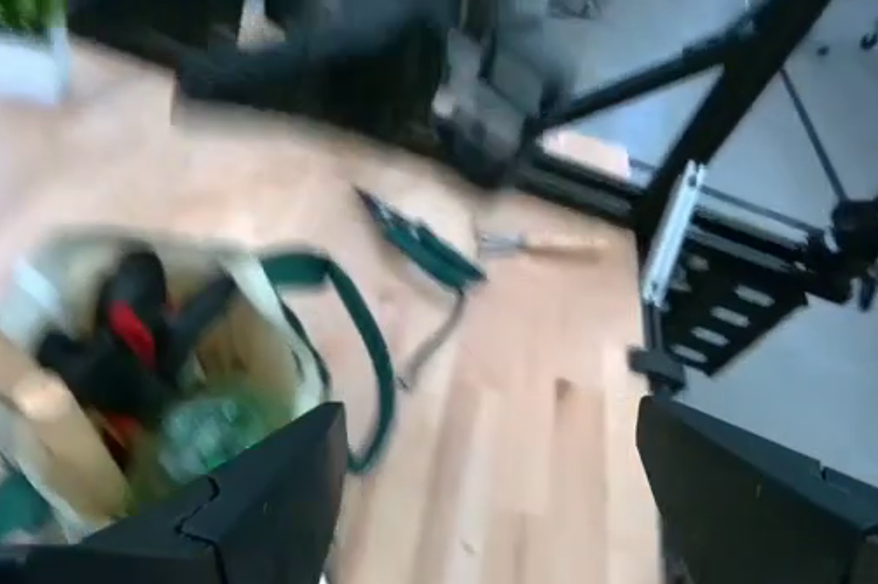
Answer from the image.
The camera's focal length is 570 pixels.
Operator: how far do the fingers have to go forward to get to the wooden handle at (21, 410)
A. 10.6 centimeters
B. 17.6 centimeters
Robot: A
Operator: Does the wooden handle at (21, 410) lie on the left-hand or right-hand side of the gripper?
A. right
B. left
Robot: B
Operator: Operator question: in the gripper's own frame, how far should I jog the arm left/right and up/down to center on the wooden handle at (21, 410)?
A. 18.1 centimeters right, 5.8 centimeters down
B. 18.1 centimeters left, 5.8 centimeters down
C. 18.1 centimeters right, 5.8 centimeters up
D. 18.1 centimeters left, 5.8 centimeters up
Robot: B
